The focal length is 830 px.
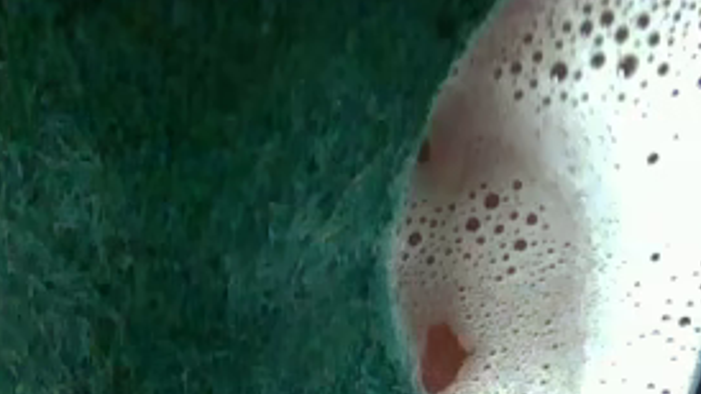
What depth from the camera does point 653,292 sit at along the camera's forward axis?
0.125 meters

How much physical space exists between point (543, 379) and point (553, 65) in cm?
4.5

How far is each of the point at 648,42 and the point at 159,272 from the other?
74 mm

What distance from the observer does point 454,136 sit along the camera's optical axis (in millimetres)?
111

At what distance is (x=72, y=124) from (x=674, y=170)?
8.4 cm

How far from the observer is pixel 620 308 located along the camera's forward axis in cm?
12.4

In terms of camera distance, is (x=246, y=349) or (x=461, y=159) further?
(x=461, y=159)

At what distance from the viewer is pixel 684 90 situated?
120 mm

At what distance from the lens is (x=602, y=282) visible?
0.402 ft

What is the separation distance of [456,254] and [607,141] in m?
0.026

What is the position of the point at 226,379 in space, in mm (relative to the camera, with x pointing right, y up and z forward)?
(-13, -20, 87)

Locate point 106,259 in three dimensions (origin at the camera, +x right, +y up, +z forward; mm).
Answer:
(-25, -6, 81)

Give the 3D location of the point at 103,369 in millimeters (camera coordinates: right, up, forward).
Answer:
(-26, -18, 84)

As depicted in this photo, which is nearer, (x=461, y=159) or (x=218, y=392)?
(x=218, y=392)

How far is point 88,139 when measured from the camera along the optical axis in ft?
0.257

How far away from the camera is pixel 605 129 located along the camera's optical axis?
0.118 metres

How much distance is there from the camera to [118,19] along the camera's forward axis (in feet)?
0.249

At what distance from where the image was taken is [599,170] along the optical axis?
119mm
